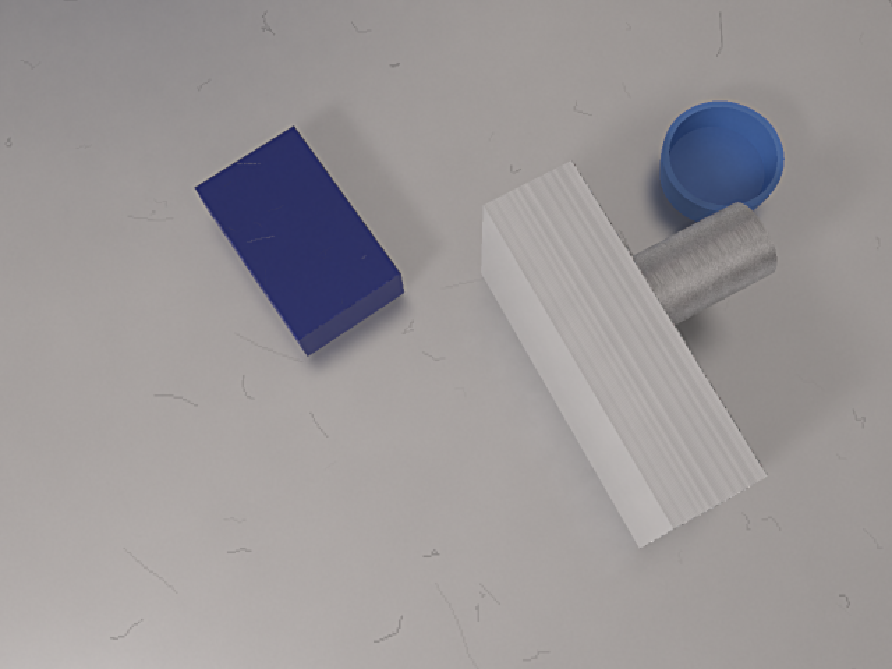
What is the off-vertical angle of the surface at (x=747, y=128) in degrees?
7
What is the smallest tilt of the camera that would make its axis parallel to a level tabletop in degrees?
74
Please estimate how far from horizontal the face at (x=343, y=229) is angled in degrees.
0
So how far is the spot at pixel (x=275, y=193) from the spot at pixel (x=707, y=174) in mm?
155
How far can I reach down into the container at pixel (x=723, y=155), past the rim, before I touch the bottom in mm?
13
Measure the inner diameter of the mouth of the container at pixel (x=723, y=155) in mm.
38
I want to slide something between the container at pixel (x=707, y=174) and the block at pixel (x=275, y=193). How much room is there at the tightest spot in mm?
100
